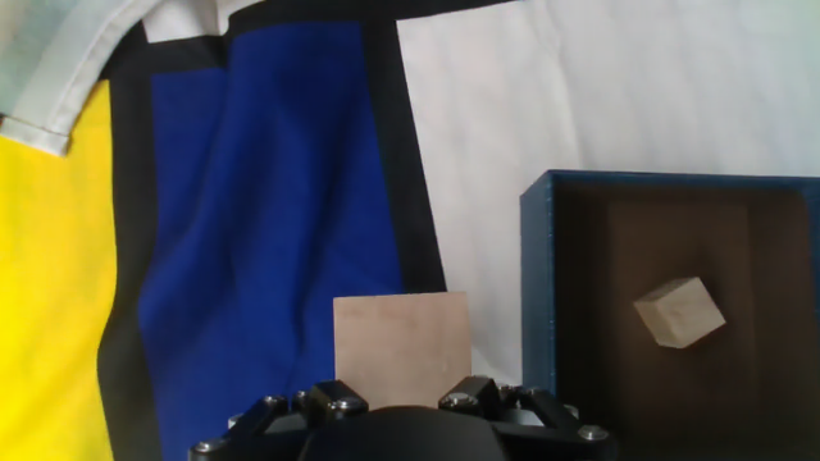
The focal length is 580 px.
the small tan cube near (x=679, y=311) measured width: 3.9 cm.
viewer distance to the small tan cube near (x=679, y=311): 33.0 cm.
